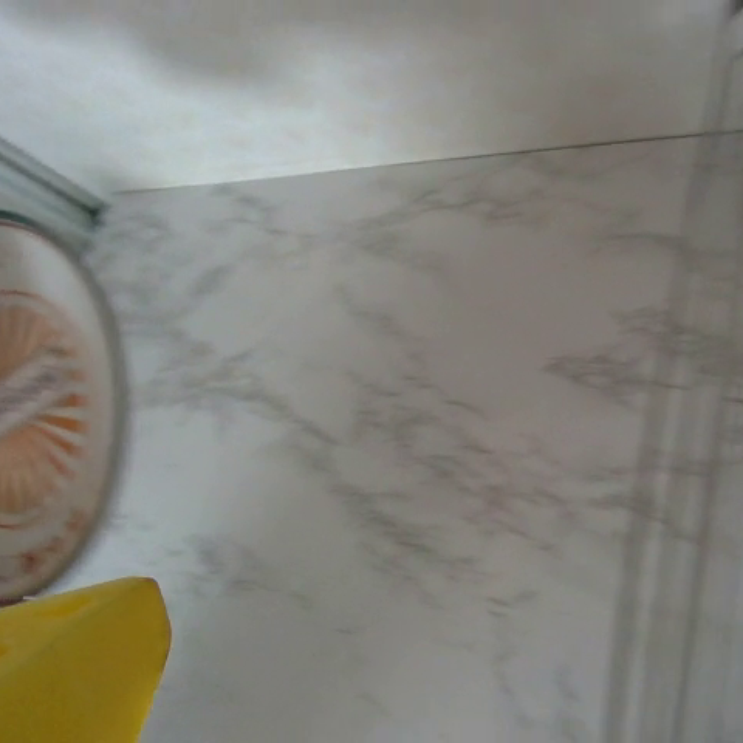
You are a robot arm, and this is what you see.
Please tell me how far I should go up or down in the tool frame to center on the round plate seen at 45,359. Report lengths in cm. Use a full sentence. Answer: For the arm to point straight at the round plate seen at 45,359, its up/down shift in the gripper's own frame is 5 cm down.
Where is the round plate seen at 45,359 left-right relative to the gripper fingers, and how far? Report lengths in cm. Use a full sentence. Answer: Taken left-right from the claw, the round plate seen at 45,359 is located 21 cm to the left.
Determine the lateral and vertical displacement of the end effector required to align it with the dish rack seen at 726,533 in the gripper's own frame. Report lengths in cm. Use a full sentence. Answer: Aligning the claw with the dish rack seen at 726,533 in the gripper frame takes 14 cm to the right and 14 cm down.
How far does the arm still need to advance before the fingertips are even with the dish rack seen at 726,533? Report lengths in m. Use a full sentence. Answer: The dish rack seen at 726,533 lies ahead of the gripper tips, along the gripper axis, by 0.19 m.
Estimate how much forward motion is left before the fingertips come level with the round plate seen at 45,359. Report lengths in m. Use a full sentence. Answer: Along where the gripper points, the separation between its tips and the round plate seen at 45,359 is 0.21 m.
